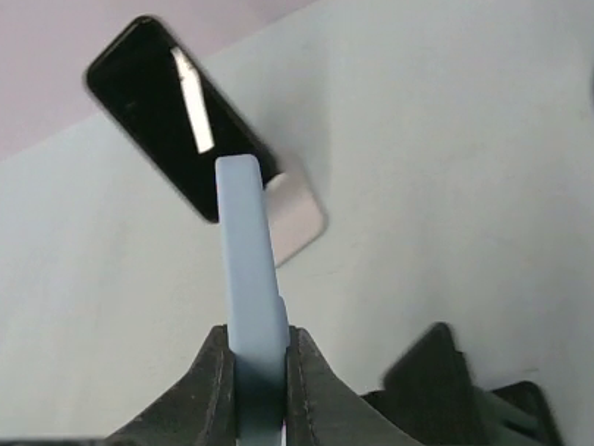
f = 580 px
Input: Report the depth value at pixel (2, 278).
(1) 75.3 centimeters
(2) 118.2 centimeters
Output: (1)
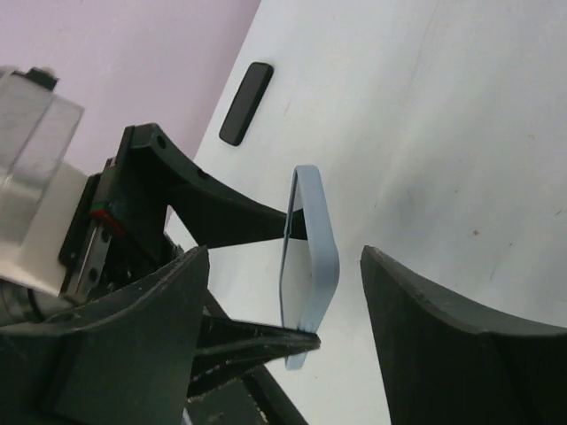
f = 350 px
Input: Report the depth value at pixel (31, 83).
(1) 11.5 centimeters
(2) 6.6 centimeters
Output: (1)
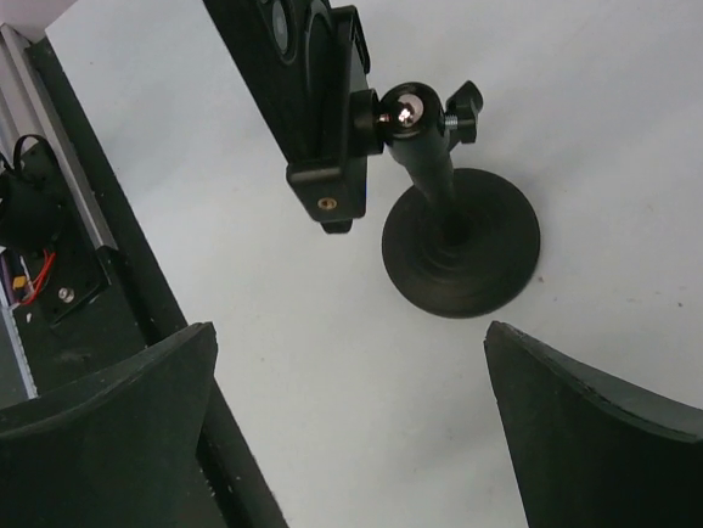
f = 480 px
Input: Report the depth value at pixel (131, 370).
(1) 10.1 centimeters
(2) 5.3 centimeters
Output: (1)
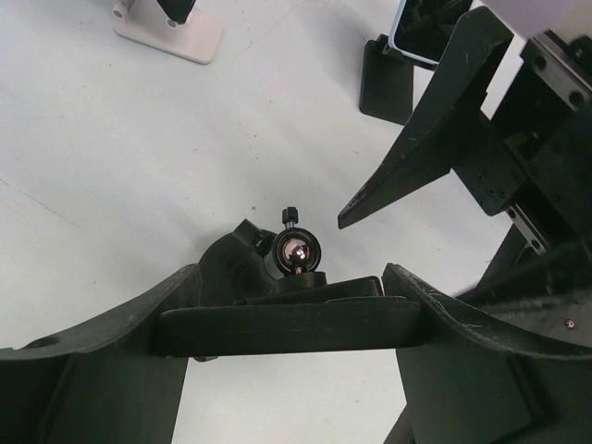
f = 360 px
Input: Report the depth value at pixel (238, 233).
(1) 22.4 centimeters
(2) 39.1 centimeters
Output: (1)
